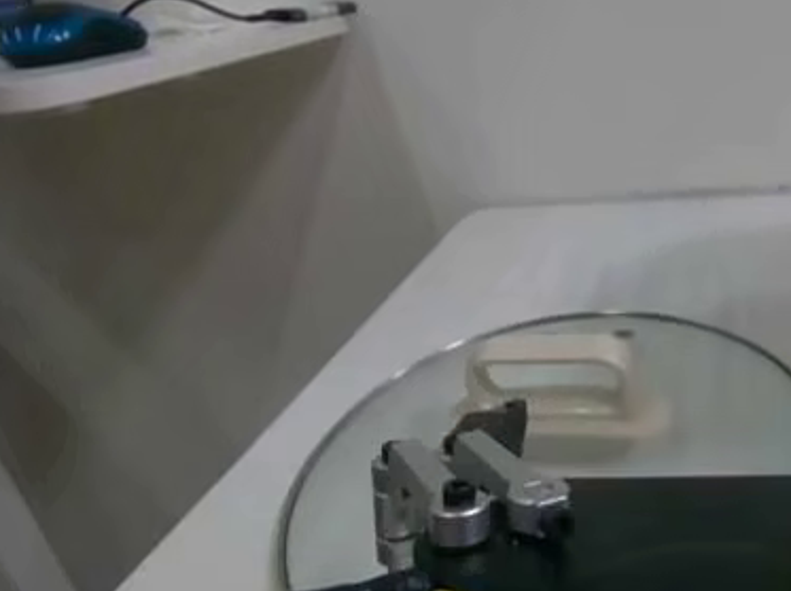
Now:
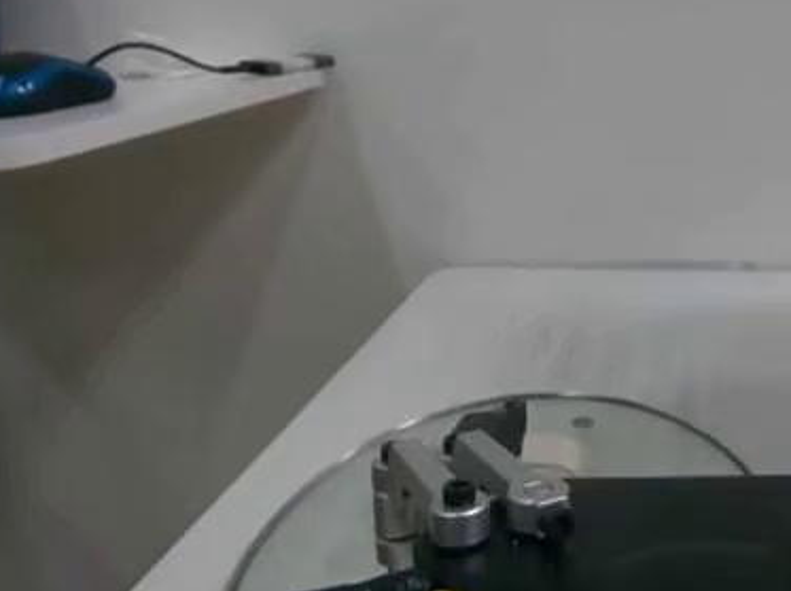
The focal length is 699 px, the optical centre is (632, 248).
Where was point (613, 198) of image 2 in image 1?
[642, 128]
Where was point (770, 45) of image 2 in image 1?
out of view
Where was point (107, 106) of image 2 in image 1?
[139, 53]
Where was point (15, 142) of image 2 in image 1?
[57, 83]
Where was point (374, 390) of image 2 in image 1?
[416, 320]
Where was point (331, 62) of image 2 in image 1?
[354, 8]
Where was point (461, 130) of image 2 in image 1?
[486, 68]
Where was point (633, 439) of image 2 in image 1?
[673, 349]
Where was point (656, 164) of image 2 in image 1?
[683, 90]
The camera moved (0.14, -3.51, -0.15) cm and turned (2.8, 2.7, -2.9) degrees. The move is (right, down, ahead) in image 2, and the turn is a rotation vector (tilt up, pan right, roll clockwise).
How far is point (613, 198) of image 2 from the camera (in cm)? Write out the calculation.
Same point in image 1: (642, 128)
Lens distortion: small
Corrected for the turn = (642, 128) rotated by (-2.8, -2.7, 2.9) degrees = (614, 163)
Disparity in y = 163 - 198 = -35 px
Pixels from centre = 163 - 248 = -85 px
Depth = (focal length · move down - pixels from centre · move ahead) / disparity = (699 · (-3.51) - (-85) · (-0.15)) / (-35) = (-2453.49 - 12.75) / (-35) = -2466.24 / (-35) = 70.5 cm
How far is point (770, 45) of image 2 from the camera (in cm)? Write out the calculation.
Same point in image 1: out of view, so can't triangulate
Depth ≈ 63.5 cm
